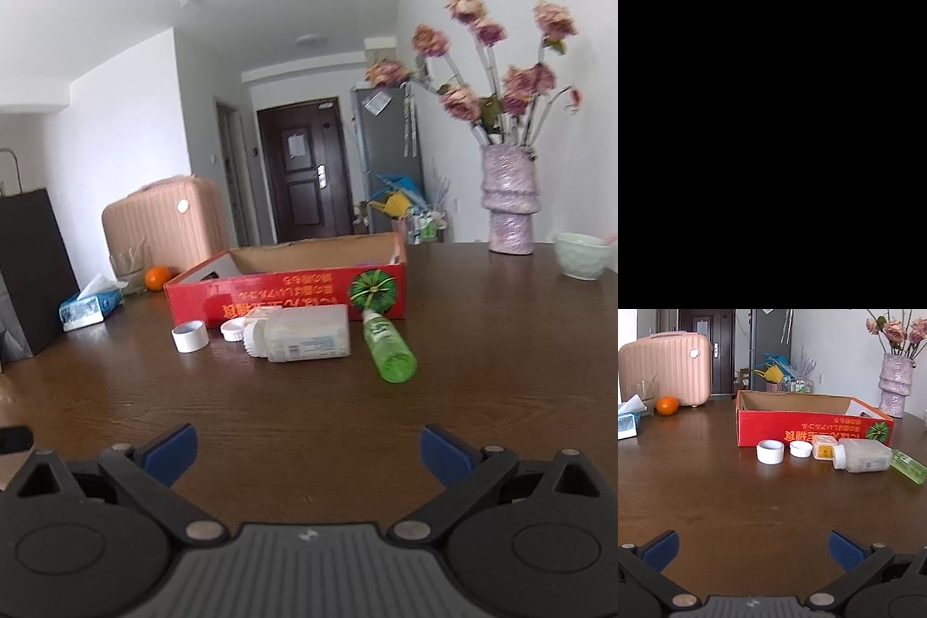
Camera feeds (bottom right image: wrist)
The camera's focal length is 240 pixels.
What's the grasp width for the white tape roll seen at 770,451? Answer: 43 mm
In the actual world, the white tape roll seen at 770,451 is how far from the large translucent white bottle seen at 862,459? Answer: 148 mm
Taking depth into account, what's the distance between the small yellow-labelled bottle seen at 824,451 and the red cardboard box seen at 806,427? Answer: 60 mm
